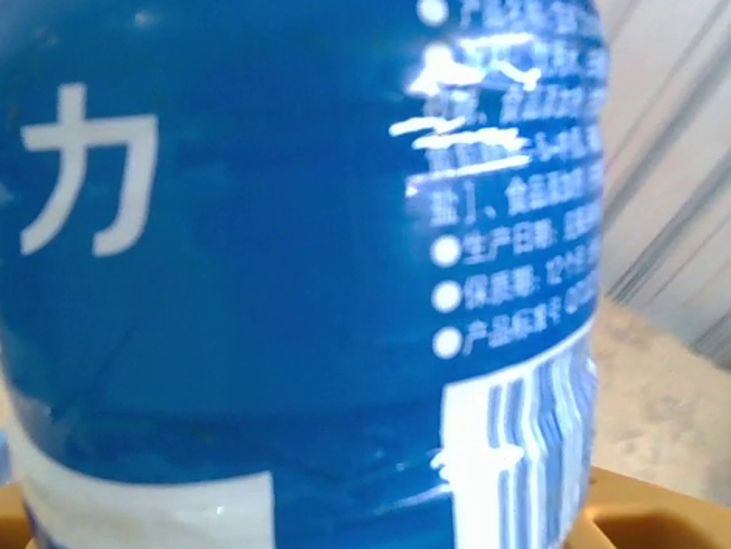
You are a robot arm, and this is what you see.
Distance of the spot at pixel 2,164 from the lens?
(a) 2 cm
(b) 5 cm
(b)
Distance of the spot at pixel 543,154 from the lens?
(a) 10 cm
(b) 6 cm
(b)
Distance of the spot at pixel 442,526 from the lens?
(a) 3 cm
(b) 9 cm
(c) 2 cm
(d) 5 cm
(d)
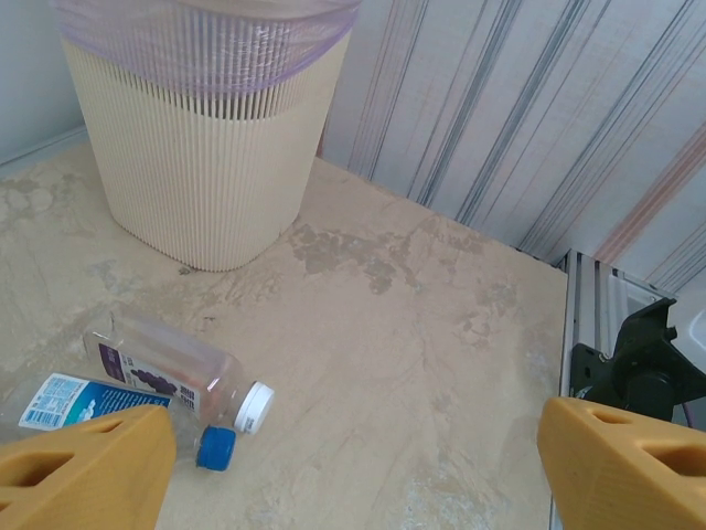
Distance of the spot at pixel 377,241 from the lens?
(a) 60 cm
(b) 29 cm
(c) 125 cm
(a)
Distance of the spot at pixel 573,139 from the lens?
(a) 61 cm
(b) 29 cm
(a)
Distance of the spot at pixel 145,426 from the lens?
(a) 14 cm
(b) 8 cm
(b)
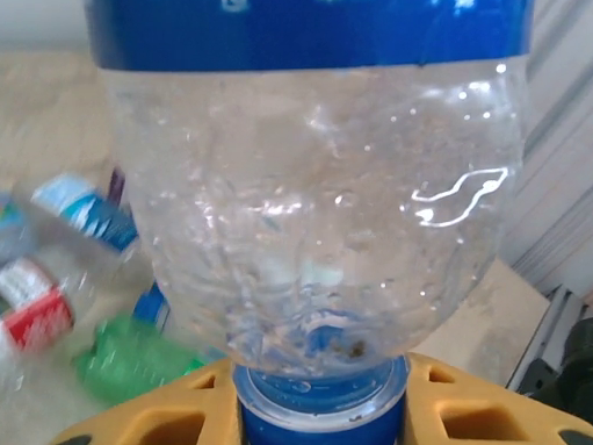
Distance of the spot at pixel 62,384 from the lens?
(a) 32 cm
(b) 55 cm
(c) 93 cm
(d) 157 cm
(a)
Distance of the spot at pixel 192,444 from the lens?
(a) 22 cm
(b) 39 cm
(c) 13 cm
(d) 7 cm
(d)
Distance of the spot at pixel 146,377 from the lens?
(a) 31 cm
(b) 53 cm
(a)
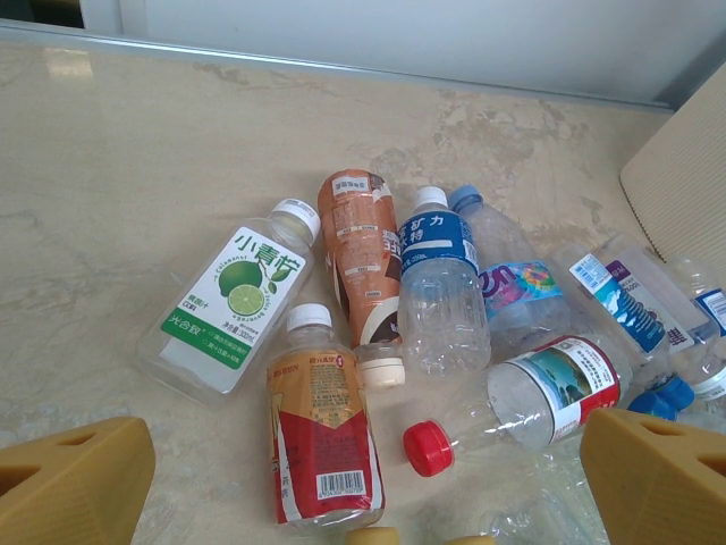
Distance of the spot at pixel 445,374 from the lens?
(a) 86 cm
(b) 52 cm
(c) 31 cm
(c)
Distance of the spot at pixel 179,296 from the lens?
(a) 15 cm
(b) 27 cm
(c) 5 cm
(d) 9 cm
(b)
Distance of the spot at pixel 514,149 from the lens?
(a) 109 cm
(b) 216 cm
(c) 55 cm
(c)
